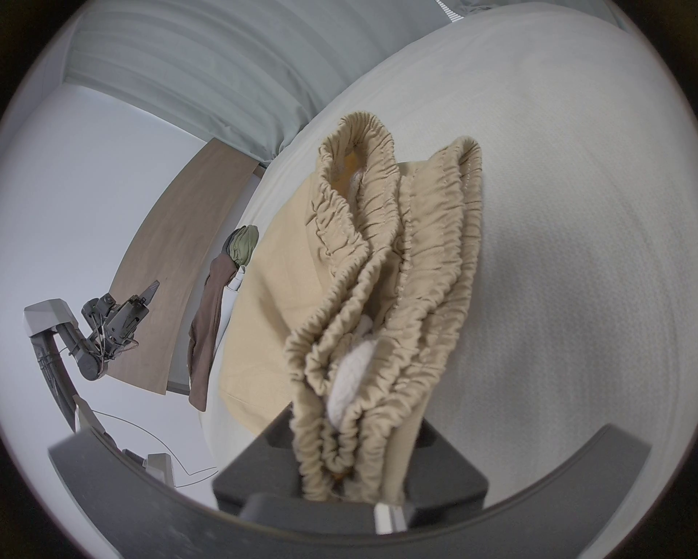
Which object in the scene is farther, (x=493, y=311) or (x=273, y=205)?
(x=273, y=205)

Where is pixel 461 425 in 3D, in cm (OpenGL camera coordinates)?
(4.4, -5.7, -5.5)

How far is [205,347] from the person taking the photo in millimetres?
369

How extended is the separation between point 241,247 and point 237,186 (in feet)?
2.957

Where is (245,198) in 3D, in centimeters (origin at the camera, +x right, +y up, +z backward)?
(-64.8, 51.5, -103.8)

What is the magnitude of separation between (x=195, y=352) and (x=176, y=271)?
540 mm

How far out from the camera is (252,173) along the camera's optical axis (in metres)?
1.107

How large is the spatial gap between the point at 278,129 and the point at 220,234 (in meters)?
0.740

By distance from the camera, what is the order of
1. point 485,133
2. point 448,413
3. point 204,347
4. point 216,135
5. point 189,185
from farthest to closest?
point 216,135
point 189,185
point 204,347
point 485,133
point 448,413

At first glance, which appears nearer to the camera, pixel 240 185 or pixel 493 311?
pixel 493 311

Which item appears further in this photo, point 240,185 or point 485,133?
point 240,185

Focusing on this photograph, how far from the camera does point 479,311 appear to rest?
68mm

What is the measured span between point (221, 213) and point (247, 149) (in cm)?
53.4

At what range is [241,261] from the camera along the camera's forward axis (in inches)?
16.45

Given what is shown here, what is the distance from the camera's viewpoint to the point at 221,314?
37.3 cm

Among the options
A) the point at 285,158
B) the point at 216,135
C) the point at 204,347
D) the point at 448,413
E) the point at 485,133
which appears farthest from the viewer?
the point at 216,135

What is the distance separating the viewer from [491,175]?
0.259ft

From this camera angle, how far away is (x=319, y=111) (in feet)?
2.828

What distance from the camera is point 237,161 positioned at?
1.027 metres

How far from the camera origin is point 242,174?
104.2 cm

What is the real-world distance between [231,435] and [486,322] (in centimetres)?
31.7

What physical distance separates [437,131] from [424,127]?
0.021 metres

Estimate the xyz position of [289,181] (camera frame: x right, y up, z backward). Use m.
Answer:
(-0.148, 0.245, -0.427)
